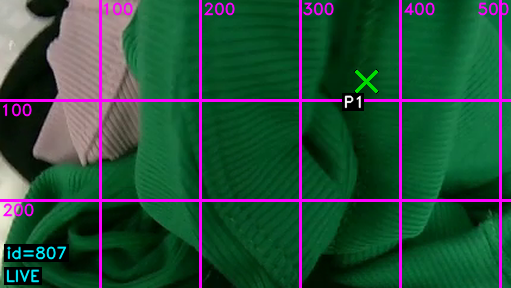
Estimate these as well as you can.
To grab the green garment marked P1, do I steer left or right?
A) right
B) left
A
